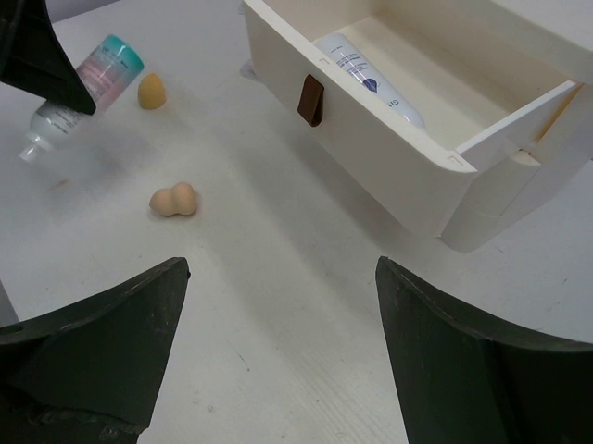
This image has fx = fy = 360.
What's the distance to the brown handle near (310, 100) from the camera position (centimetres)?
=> 28.3 cm
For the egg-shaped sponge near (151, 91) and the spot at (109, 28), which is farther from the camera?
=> The spot at (109, 28)
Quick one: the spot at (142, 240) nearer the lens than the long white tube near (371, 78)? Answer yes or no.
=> No
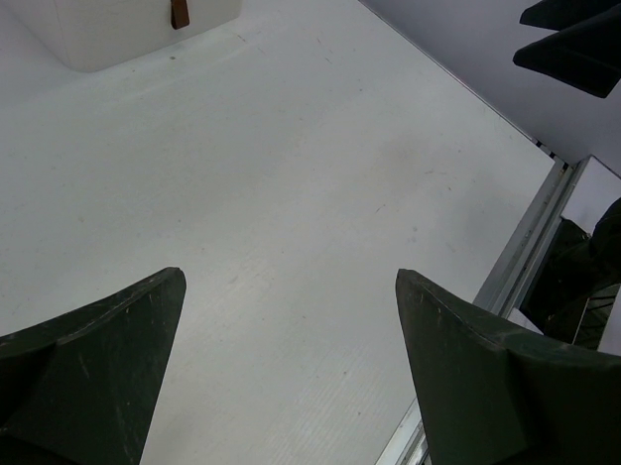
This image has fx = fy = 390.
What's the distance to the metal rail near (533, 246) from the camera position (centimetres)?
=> 54.0 cm
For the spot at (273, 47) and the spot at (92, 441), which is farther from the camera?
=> The spot at (273, 47)
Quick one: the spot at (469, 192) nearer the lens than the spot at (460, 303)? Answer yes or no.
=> No
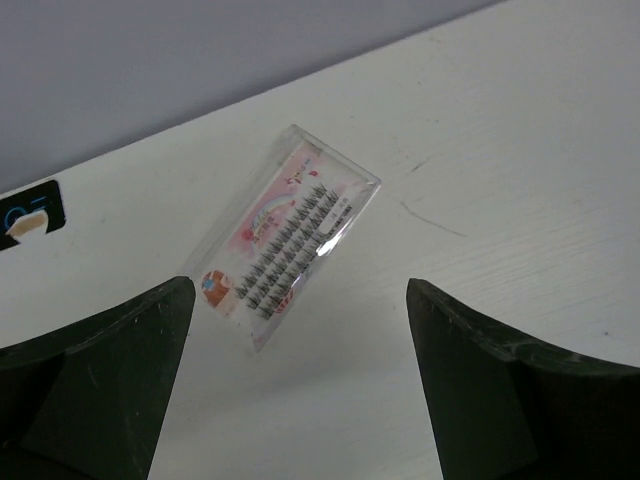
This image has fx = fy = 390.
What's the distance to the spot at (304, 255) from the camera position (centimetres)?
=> 23.0 cm
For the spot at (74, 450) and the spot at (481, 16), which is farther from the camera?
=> The spot at (481, 16)
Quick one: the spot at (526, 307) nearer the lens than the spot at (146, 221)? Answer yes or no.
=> Yes
